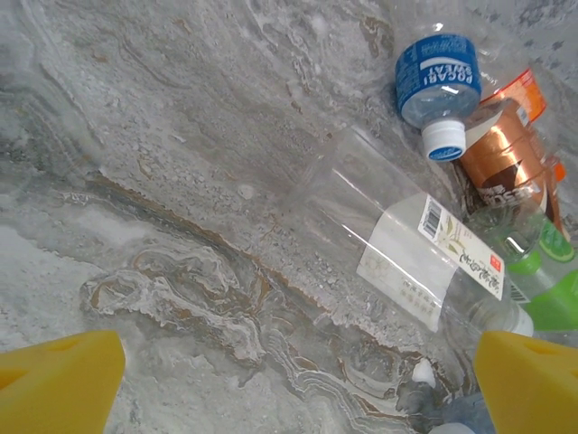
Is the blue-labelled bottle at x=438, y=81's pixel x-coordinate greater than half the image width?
yes

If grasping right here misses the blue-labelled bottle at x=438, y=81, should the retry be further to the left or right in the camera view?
right

